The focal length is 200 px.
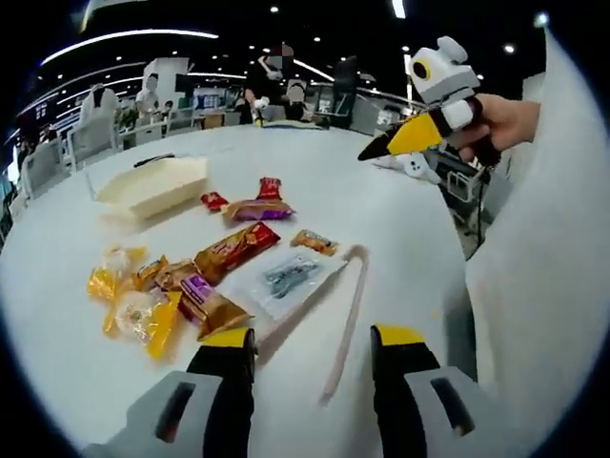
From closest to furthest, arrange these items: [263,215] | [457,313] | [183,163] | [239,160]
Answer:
[457,313] < [263,215] < [183,163] < [239,160]

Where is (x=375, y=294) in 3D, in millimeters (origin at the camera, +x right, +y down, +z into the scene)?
(56, 51, 160)

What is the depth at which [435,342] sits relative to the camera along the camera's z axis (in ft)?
0.397

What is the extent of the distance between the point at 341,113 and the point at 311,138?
1.306 meters

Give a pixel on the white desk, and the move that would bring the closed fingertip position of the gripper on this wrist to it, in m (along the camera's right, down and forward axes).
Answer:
[381,191], offset (0.146, -0.134, 0.252)

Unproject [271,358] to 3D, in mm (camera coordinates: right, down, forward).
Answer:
(-23, 76, 106)

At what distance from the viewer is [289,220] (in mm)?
238

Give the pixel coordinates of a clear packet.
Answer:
(286,279)

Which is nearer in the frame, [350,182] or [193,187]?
[193,187]

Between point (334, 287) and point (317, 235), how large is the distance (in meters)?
0.064

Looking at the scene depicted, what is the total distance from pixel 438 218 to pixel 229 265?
0.355m

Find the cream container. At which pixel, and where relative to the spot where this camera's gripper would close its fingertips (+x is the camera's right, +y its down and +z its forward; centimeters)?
[157,184], offset (-25.8, -13.5, 14.5)

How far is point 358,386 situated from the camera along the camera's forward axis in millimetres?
95

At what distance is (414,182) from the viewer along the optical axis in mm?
497

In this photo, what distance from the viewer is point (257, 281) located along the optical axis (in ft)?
0.483

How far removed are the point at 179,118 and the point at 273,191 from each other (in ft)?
9.461

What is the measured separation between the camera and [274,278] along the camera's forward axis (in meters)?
0.146

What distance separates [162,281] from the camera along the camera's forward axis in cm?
12.0

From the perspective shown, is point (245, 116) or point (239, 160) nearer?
point (239, 160)

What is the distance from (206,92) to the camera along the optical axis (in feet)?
12.201
